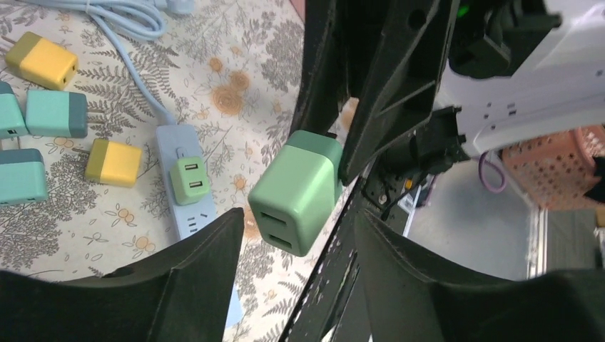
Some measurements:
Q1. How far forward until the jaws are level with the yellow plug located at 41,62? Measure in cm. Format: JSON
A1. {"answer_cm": 19.4}

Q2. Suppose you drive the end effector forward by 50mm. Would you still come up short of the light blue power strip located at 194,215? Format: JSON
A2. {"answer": true}

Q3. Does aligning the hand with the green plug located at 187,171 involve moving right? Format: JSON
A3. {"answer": false}

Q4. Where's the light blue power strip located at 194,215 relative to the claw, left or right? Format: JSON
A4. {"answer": "left"}

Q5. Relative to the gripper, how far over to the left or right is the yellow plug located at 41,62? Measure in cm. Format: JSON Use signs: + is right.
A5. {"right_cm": -25.6}

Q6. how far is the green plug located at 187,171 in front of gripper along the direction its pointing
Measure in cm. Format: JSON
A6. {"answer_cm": 11.1}

